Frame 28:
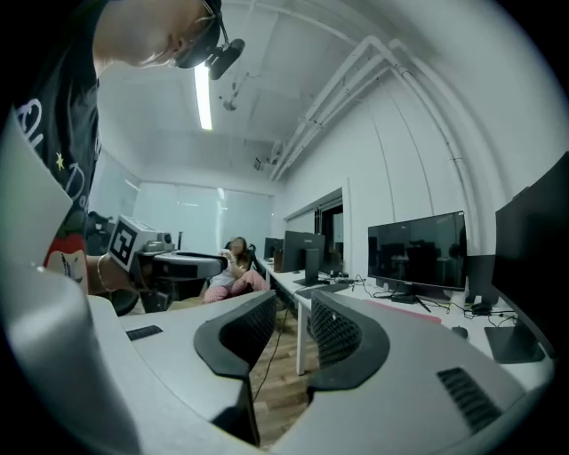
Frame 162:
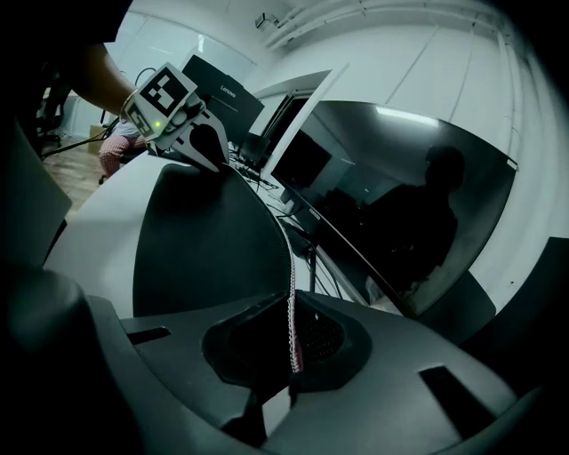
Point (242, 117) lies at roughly 0.68 m from the camera.
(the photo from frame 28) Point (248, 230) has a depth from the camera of 3.22 m.
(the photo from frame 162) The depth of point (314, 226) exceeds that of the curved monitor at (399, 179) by 0.25 m.
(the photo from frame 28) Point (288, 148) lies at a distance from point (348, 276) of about 2.27 m.
